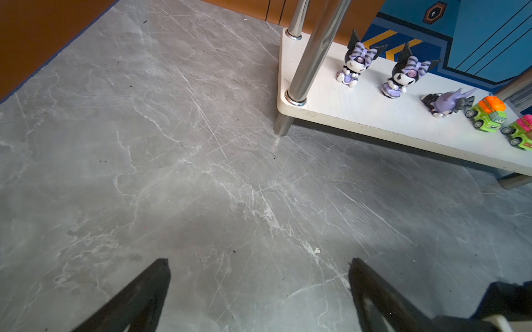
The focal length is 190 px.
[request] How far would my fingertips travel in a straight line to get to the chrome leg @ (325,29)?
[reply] Something like 19.8 cm.
